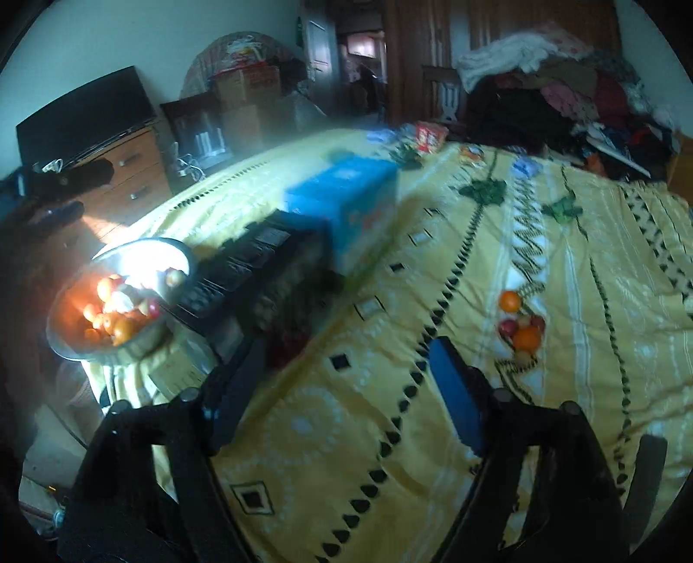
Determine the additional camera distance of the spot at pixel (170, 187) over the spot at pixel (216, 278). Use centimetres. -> Close to 92.8cm.
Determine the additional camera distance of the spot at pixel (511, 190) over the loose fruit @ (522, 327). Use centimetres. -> Close to 34.6cm.
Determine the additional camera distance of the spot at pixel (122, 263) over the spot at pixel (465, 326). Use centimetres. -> Close to 5.6cm.
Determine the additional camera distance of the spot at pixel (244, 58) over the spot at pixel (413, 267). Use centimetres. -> Close to 84.6cm.
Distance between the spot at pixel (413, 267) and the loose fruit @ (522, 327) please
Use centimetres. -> Around 18.5cm.
